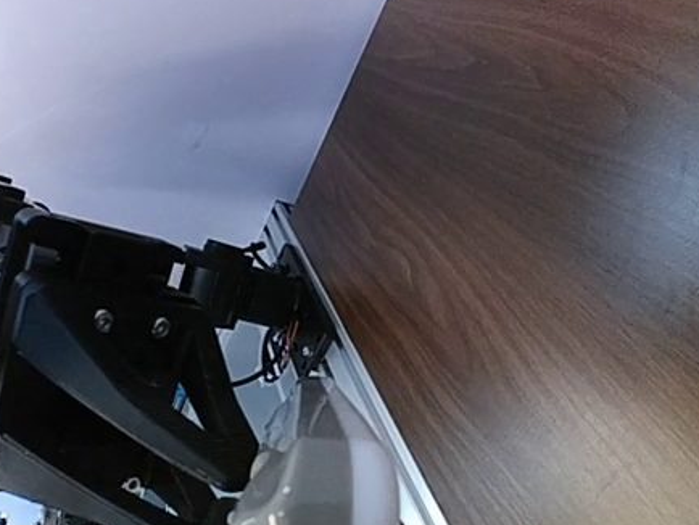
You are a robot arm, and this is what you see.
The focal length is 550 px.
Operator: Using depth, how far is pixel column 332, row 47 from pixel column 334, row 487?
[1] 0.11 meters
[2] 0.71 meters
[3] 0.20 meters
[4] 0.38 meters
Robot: [2] 0.71 meters
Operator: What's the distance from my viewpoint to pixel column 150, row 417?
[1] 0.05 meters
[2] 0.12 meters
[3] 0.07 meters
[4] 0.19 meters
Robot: [2] 0.12 meters
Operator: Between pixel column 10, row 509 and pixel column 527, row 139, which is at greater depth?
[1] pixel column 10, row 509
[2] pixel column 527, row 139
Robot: [1] pixel column 10, row 509
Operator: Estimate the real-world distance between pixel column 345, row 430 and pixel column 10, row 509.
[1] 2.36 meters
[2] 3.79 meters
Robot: [2] 3.79 meters
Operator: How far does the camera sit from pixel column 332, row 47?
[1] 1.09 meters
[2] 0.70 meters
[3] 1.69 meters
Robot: [2] 0.70 meters
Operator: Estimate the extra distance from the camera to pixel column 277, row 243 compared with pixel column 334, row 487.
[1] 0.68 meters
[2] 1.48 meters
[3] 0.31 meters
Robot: [1] 0.68 meters
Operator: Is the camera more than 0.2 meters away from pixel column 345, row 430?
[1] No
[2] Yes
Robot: [1] No
